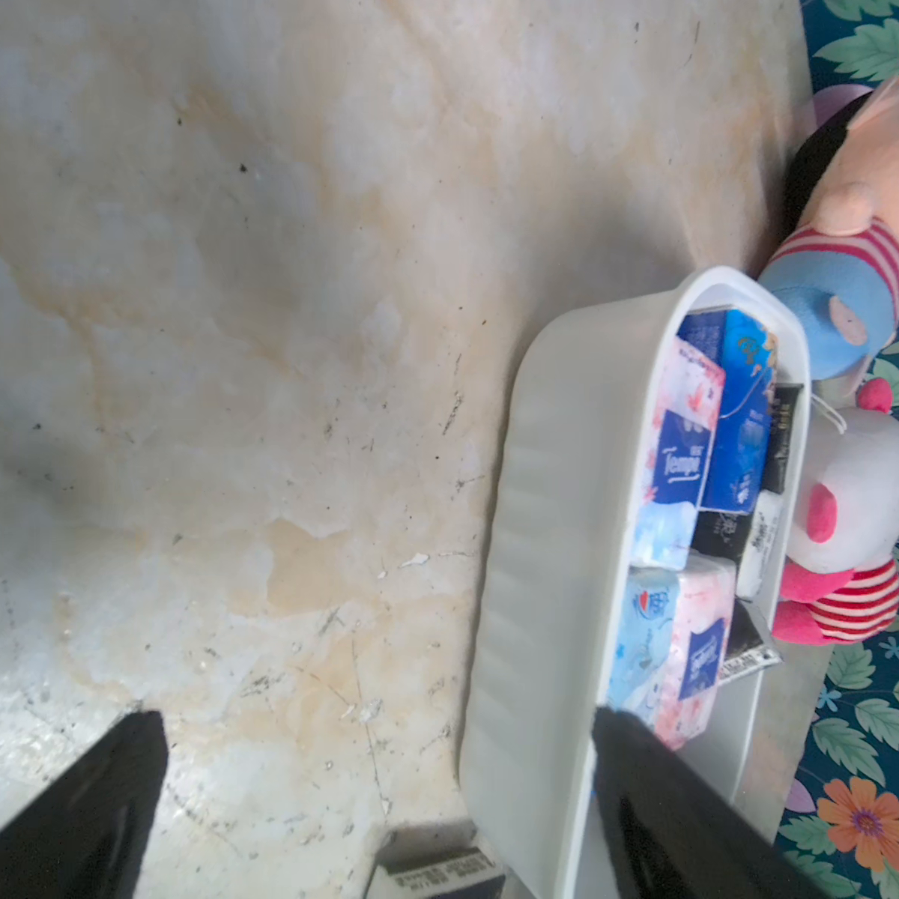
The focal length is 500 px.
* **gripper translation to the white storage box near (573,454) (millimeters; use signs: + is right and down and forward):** (60, -12, 87)
